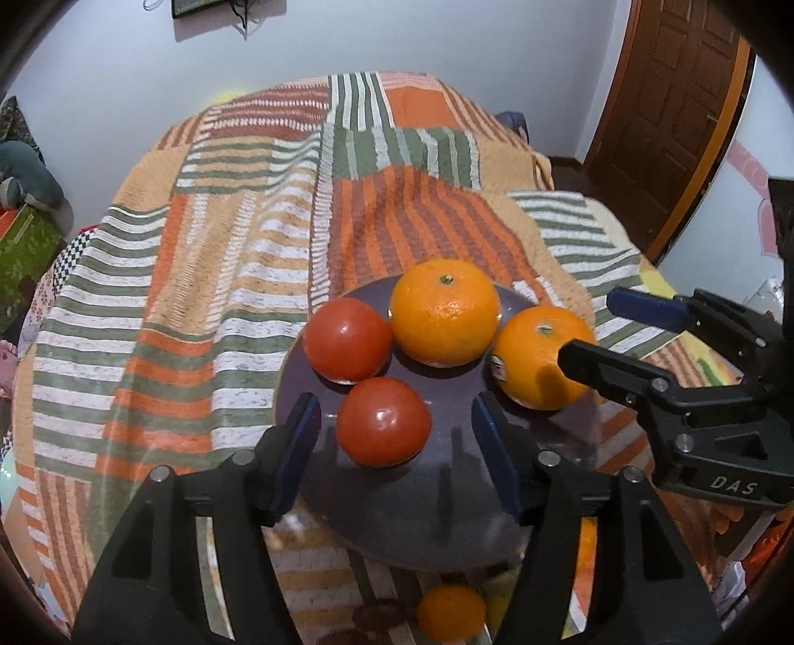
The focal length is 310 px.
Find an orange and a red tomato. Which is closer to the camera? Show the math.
Orange: at (445, 303), depth ~ 15.8 cm
Red tomato: at (381, 419), depth ~ 13.0 cm
Depths: 13.0 < 15.8
Closer to the camera: red tomato
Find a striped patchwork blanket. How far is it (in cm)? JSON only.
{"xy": [291, 195], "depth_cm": 25.1}
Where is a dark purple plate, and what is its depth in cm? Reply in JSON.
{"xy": [428, 513], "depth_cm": 13.1}
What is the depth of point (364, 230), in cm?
25.0
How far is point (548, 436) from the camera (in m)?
0.155
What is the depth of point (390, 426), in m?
0.130
